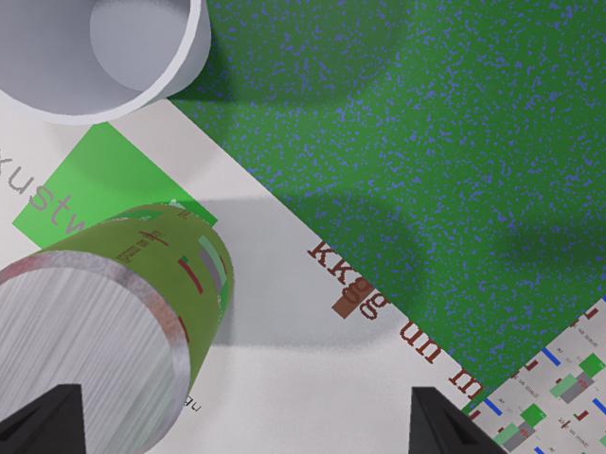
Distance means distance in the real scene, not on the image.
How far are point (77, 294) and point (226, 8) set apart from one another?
6.06 inches

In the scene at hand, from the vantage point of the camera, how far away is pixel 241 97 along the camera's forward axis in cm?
25.9

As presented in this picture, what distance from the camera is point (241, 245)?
10.71 inches

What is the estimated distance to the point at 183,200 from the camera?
10.55 inches

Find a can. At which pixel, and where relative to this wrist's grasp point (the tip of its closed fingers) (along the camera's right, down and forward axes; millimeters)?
(102, 324), offset (-48, -13, 45)

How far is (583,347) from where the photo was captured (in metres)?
1.107

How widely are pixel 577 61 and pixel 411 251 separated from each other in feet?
0.381

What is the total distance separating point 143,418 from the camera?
0.557 feet

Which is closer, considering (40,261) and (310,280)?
(40,261)

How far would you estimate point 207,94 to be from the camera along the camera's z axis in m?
0.259

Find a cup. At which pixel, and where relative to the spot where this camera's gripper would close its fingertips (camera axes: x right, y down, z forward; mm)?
[79, 52], offset (-86, -119, 120)

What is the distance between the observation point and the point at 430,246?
27.1 centimetres

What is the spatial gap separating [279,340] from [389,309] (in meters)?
0.058

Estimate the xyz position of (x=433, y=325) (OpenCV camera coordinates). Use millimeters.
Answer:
(66, 50, 279)

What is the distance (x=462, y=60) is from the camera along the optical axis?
0.255 meters

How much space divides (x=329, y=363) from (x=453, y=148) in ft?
0.409

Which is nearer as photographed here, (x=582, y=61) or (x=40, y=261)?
(x=40, y=261)

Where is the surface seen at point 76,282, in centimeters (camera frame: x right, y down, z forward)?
(-6.8, 1.7, 16.2)
